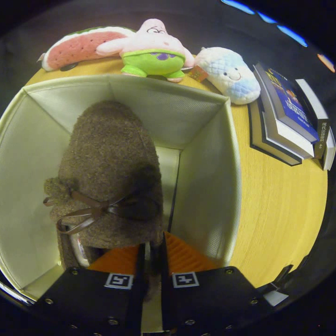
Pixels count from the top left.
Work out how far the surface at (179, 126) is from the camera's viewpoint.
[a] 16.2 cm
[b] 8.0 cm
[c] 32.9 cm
a
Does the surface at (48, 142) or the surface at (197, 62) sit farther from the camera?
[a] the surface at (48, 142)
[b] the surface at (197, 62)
b
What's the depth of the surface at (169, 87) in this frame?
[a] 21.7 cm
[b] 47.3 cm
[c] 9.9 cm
c
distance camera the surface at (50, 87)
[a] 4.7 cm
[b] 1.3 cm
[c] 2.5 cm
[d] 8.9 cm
d
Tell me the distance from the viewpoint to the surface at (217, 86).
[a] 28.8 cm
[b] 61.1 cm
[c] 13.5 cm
a
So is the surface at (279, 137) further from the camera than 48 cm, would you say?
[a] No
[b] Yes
a
